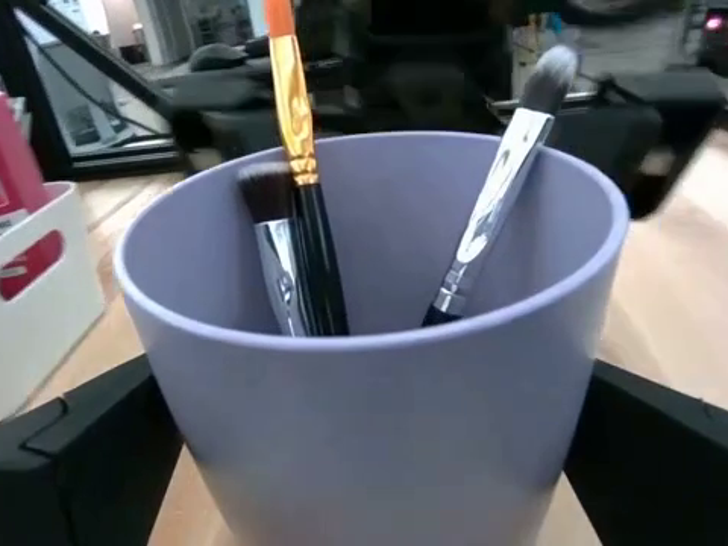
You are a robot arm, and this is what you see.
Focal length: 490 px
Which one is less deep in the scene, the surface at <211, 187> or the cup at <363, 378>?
It's the cup at <363, 378>.
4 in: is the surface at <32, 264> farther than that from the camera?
Yes
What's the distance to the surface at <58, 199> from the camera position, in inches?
10 in or so.
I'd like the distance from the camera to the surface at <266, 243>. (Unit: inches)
4 in or so.
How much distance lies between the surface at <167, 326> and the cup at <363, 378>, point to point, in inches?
1 in or so.
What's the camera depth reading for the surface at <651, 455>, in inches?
3 in or so.
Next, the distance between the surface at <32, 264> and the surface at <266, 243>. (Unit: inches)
Approximately 8 in.
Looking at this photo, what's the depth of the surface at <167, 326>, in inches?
Around 2 in.
